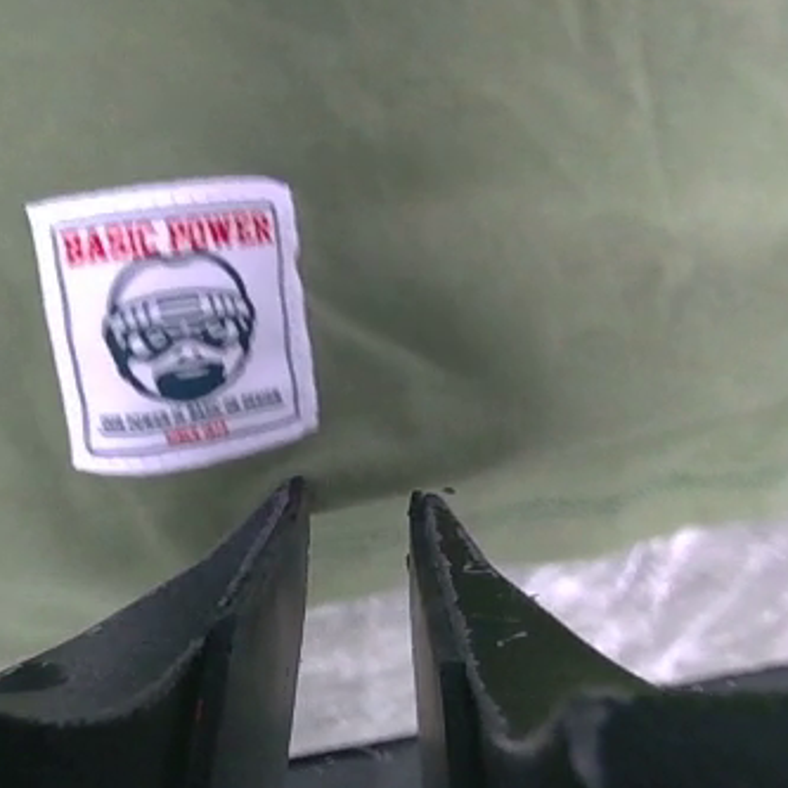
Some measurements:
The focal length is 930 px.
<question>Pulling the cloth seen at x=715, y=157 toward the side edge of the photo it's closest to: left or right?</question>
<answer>right</answer>
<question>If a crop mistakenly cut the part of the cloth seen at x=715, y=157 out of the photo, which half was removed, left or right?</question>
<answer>right</answer>
